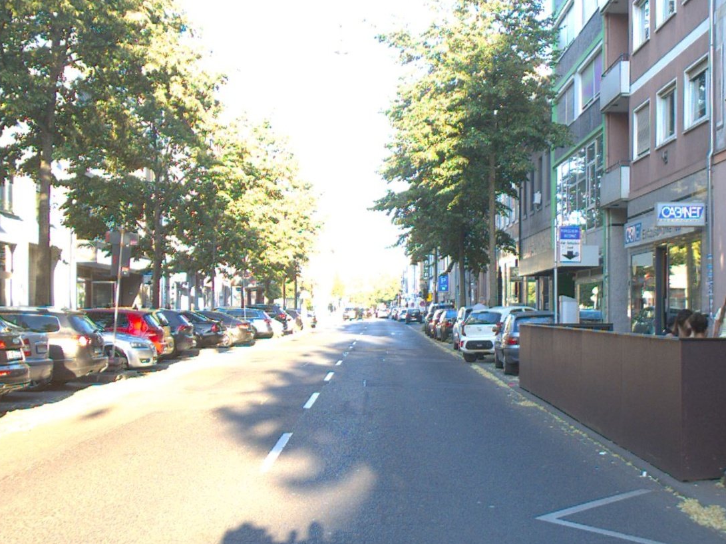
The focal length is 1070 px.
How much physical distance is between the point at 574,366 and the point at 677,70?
40.6ft

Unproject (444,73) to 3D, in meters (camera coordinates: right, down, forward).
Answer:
(2.57, -6.01, 34.19)

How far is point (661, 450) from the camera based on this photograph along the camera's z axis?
34.5 feet

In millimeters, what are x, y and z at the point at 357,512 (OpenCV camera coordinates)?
(-38, 1696, 7920)

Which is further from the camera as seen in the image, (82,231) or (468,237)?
(468,237)

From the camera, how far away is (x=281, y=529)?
23.7 ft

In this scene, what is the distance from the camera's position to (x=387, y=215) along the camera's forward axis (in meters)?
47.5

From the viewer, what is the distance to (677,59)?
2555 centimetres

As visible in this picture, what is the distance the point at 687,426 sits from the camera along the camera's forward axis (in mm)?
9614

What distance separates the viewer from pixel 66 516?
7872 millimetres

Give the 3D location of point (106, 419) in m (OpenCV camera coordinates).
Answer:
(-3.56, 1.96, 15.03)

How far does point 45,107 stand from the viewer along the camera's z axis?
2484 centimetres

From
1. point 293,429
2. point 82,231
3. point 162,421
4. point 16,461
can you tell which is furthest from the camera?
point 82,231

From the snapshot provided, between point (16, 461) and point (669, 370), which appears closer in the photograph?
point (669, 370)

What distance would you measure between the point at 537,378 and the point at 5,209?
22.7m

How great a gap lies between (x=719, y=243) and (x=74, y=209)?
2135 cm

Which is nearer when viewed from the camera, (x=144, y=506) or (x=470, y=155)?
(x=144, y=506)

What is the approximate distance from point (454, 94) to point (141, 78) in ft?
41.5

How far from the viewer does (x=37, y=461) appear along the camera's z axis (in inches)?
429

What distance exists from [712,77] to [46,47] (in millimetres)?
13839

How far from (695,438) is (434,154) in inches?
947

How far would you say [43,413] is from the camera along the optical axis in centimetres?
1597

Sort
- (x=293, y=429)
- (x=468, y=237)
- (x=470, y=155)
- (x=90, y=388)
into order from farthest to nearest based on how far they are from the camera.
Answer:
(x=468, y=237)
(x=470, y=155)
(x=90, y=388)
(x=293, y=429)
